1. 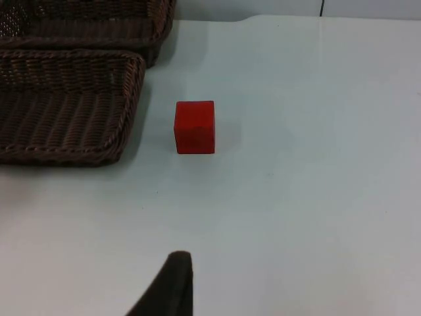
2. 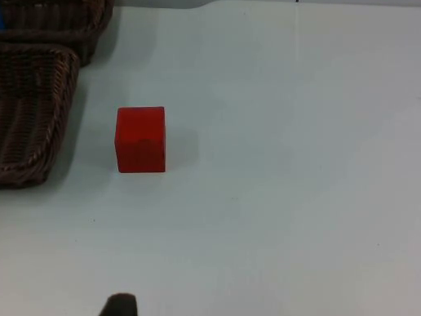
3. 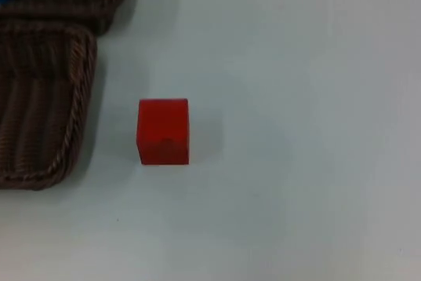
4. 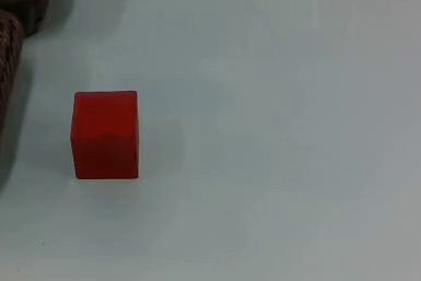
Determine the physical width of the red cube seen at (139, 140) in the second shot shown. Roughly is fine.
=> Roughly 49 millimeters
